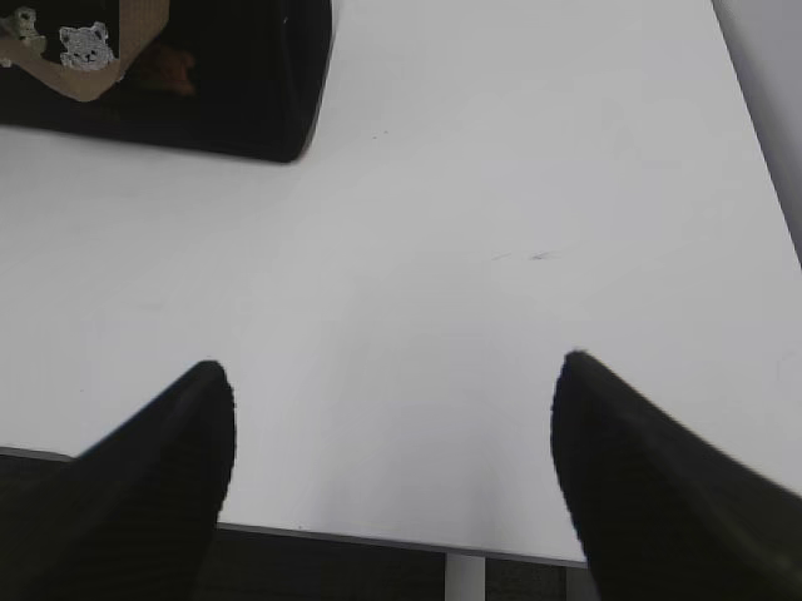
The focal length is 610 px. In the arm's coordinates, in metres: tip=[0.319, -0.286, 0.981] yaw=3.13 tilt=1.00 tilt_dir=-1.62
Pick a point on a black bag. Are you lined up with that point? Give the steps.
Black bag: pixel (238, 75)
Going straight down, the gripper lands at: (364, 565)
Offset right in the image ~ -0.078 m
Offset up in the image ~ 0.248 m
Image right, in the arm's axes = (cos(yaw), sin(yaw)) = (cos(3.13), sin(3.13)) = (-1.000, 0.012)
Image up, in the arm's axes = (-sin(yaw), cos(yaw)) = (-0.012, -1.000)
Move = offset right * image right + offset up * image up = -0.078 * (-1.000, 0.012) + 0.248 * (-0.012, -1.000) = (0.075, -0.249) m
Target = tip + move = (0.319, -0.286) + (0.075, -0.249) = (0.394, -0.535) m
Length of the move = sqrt(0.075**2 + (-0.249)**2) = 0.260 m
Lined up (within 0.02 m)? 0.260 >= 0.02, so no
